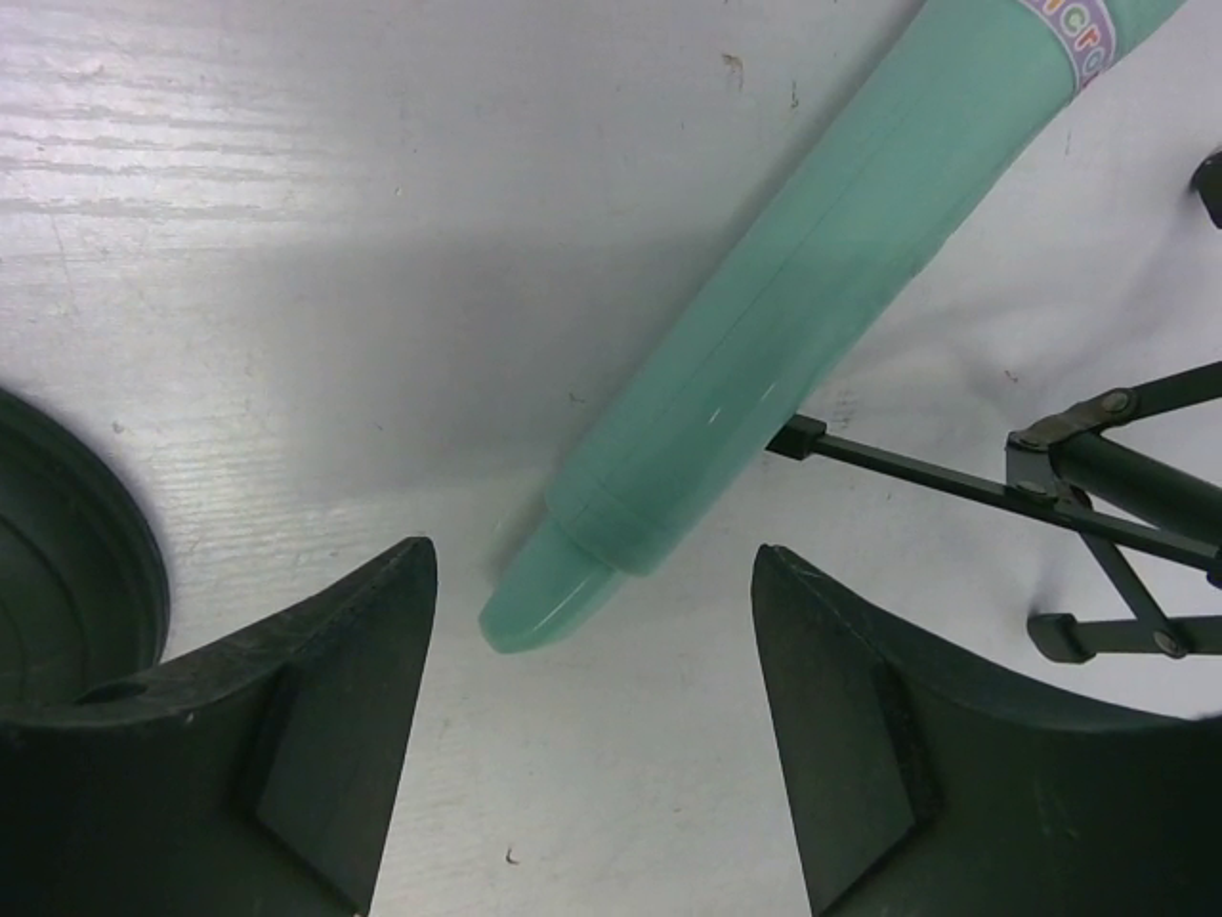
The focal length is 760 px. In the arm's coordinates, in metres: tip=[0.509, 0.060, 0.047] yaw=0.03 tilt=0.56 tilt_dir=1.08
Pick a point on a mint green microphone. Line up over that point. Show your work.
Mint green microphone: pixel (802, 325)
Spot straight below the gripper: (574, 519)
Error right in the picture ≈ 0.047 m
Error up in the picture ≈ 0.040 m
Picture right, in the arm's axes = (cos(yaw), sin(yaw)) = (cos(0.03), sin(0.03)) = (1.000, 0.030)
Picture up, in the arm's axes = (-sin(yaw), cos(yaw)) = (-0.030, 1.000)
Move = error right · picture right + error up · picture up = 0.047 · (1.000, 0.030) + 0.040 · (-0.030, 1.000) = (0.046, 0.041) m
Goal = tip + move = (0.509, 0.060) + (0.046, 0.041) = (0.555, 0.101) m
Length of the move = √(0.046² + 0.041²) = 0.062 m
Lined up to begin with (within 0.02 m)? 0.062 ≥ 0.02, so no
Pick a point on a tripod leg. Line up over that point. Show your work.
Tripod leg: pixel (955, 488)
Spot straight below the gripper: (574, 519)
Error right in the picture ≈ 0.080 m
Error up in the picture ≈ 0.006 m
Picture right, in the arm's axes = (cos(yaw), sin(yaw)) = (cos(0.03), sin(0.03)) = (1.000, 0.030)
Picture up, in the arm's axes = (-sin(yaw), cos(yaw)) = (-0.030, 1.000)
Move = error right · picture right + error up · picture up = 0.080 · (1.000, 0.030) + 0.006 · (-0.030, 1.000) = (0.080, 0.008) m
Goal = tip + move = (0.509, 0.060) + (0.080, 0.008) = (0.589, 0.068) m
Length of the move = √(0.080² + 0.008²) = 0.080 m
Lined up to begin with (within 0.02 m)? 0.080 ≥ 0.02, so no
